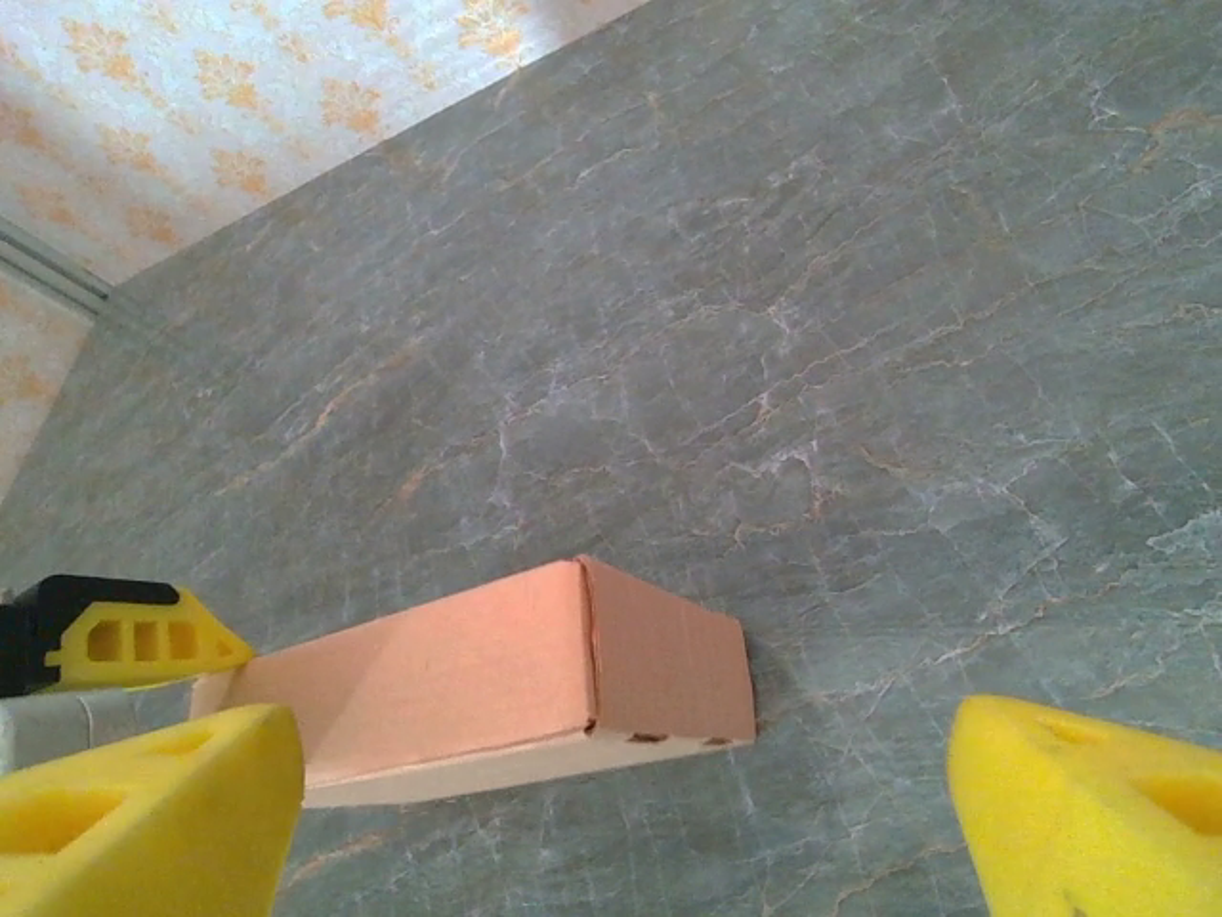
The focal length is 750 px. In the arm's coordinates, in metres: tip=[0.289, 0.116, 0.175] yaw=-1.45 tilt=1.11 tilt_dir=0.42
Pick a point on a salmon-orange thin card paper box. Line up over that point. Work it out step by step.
Salmon-orange thin card paper box: pixel (558, 669)
Spot straight below the gripper: (911, 842)
Offset right in the picture ~ -0.051 m
Offset up in the picture ~ 0.030 m
Picture right, in the arm's axes = (cos(yaw), sin(yaw)) = (cos(-1.45), sin(-1.45)) = (0.121, -0.993)
Picture up, in the arm's axes = (-sin(yaw), cos(yaw)) = (0.993, 0.121)
Move = offset right * picture right + offset up * picture up = -0.051 * (0.121, -0.993) + 0.030 * (0.993, 0.121) = (0.024, 0.054) m
Target = tip + move = (0.289, 0.116) + (0.024, 0.054) = (0.313, 0.170) m
Length of the move = sqrt(0.024**2 + 0.054**2) = 0.059 m
Lined up to begin with (within 0.02 m)? 0.059 >= 0.02, so no
